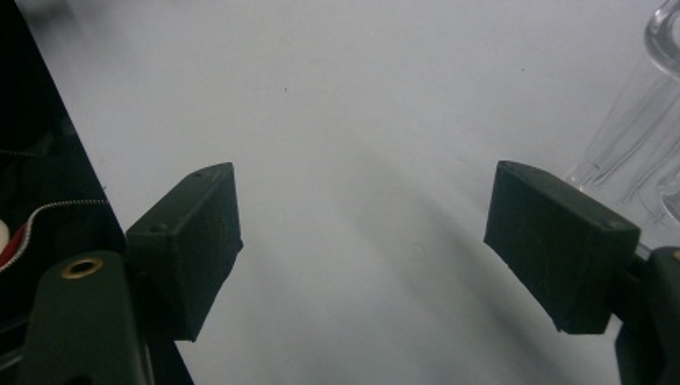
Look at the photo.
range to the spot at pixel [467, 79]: 6 inches.
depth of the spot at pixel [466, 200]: 5 inches.
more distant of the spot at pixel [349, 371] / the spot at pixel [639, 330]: The spot at pixel [349, 371].
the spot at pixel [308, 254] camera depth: 6 inches.
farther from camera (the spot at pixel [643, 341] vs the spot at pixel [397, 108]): The spot at pixel [397, 108].
